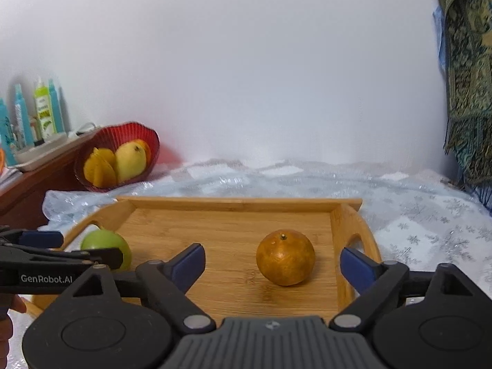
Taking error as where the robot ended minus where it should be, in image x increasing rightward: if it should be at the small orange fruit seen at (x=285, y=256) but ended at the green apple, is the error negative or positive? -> negative
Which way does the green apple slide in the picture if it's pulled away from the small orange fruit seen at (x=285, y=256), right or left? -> left
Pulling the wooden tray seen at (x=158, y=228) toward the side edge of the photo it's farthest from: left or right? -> right
